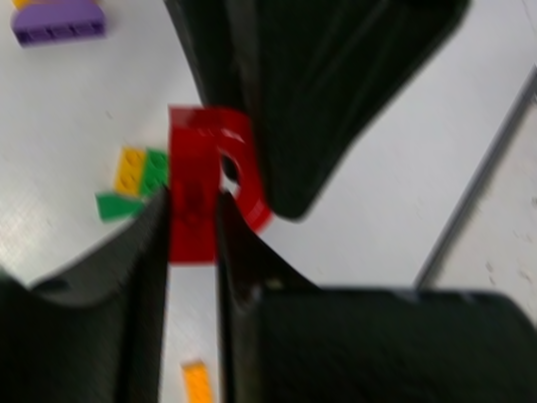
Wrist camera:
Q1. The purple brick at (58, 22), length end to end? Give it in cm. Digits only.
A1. 6.2

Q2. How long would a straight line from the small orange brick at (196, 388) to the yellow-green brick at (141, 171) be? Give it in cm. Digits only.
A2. 15.8

